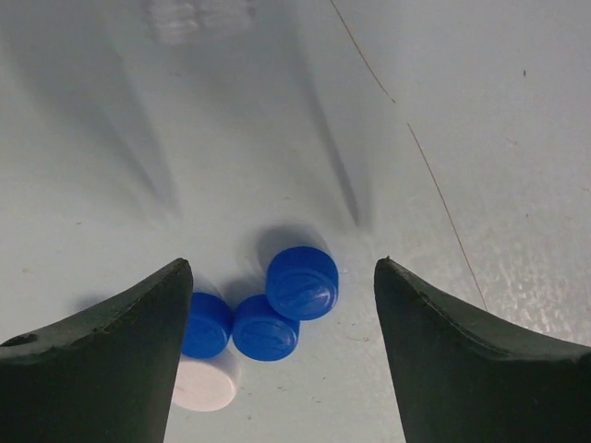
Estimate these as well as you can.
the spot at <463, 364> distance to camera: 7.6 cm.
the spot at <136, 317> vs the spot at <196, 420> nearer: The spot at <136, 317>.
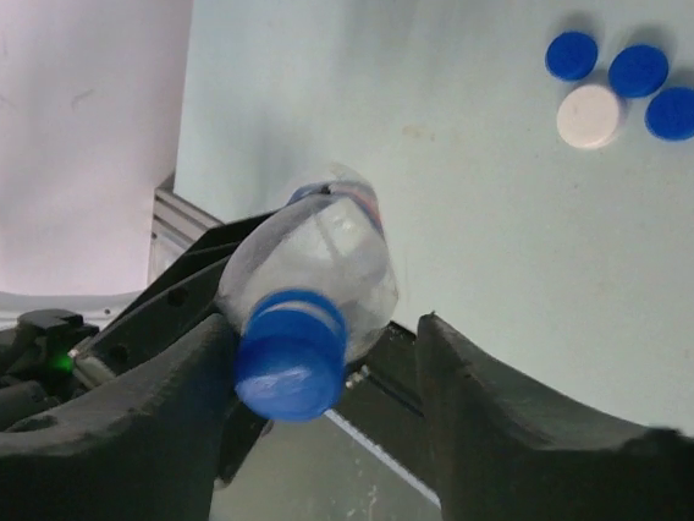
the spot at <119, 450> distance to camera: 6.9 cm.
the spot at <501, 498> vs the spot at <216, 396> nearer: The spot at <501, 498>.
